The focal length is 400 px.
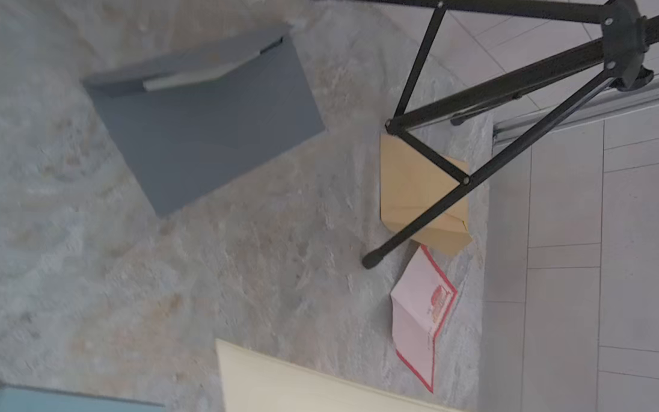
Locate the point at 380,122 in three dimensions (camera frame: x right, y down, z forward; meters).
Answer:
(0.069, -0.099, 0.556)

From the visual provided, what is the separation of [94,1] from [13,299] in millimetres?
217

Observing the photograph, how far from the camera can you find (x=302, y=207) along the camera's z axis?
45.5cm

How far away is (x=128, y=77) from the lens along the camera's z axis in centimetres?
35.5

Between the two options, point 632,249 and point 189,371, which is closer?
point 189,371

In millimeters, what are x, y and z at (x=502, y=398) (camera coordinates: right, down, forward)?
(326, 338, 690)

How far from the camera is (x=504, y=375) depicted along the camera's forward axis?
69.8cm

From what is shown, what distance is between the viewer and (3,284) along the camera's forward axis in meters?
0.28

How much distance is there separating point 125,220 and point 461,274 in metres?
0.51

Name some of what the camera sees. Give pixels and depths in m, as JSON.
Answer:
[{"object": "red-edged paper", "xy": [421, 320], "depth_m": 0.569}, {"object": "dark grey envelope", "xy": [207, 126], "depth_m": 0.396}]

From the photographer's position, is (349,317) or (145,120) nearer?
(145,120)

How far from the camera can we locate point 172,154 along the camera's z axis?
0.37 m

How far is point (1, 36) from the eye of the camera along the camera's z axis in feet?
1.01

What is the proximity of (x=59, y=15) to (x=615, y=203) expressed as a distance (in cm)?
74.2

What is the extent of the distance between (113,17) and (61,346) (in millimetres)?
241

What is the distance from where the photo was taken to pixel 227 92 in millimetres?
413

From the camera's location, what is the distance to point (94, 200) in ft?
1.07

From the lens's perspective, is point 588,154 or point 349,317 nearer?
point 349,317
